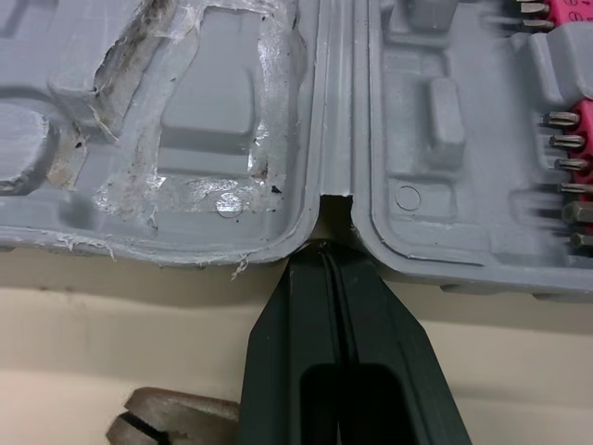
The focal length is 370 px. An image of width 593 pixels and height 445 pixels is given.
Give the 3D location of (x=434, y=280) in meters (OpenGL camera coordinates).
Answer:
(0.033, -0.014, -0.086)

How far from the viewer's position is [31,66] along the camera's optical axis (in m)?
0.100

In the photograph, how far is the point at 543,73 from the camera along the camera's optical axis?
111 millimetres

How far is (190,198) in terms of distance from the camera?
3.82 inches

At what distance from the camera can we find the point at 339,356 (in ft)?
0.201

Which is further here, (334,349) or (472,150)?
(472,150)

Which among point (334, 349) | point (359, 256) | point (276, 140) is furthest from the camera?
point (276, 140)

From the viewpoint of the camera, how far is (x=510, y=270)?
0.083 metres

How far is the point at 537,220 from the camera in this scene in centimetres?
10.1

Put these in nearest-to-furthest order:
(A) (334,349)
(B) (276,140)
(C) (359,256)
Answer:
(A) (334,349), (C) (359,256), (B) (276,140)

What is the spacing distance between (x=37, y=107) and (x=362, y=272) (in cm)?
9.7

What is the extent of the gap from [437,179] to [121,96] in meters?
0.091

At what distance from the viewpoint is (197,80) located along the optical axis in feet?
0.348

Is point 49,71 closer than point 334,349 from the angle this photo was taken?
No

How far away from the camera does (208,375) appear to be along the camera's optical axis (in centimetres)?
8.9

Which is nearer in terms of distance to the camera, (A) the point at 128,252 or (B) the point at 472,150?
(A) the point at 128,252

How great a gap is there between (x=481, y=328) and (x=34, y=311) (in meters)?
0.119

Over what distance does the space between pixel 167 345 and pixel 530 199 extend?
0.108 metres

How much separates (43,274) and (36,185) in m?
0.025

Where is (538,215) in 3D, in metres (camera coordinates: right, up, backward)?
(0.069, 0.002, -0.101)

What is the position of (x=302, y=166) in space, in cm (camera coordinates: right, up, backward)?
(0.2, 1.4, -9.0)

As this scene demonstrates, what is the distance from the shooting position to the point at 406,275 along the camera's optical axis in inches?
3.27

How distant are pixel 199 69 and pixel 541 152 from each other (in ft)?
0.345
